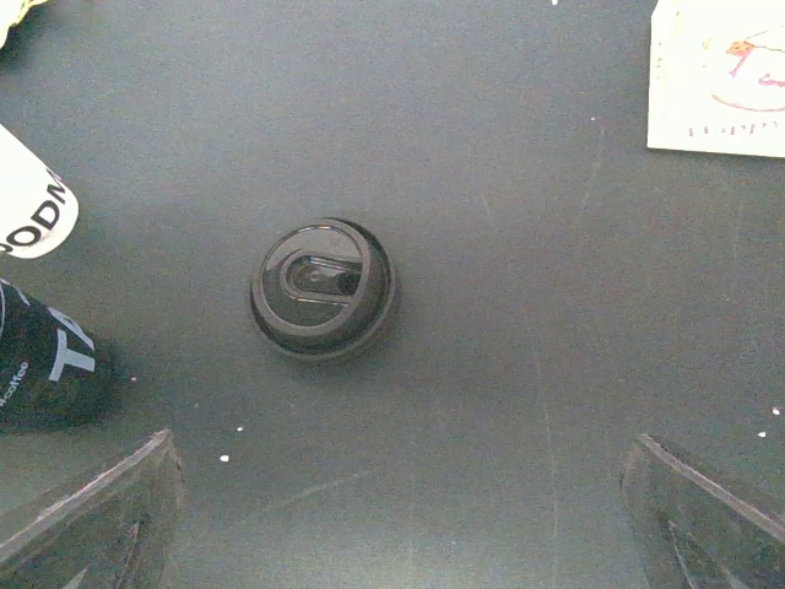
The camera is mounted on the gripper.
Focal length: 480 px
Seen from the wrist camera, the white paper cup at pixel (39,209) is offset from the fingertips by 9.2 inches to the left.
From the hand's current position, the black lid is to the left.
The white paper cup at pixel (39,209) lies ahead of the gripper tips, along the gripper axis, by 8.9 inches.
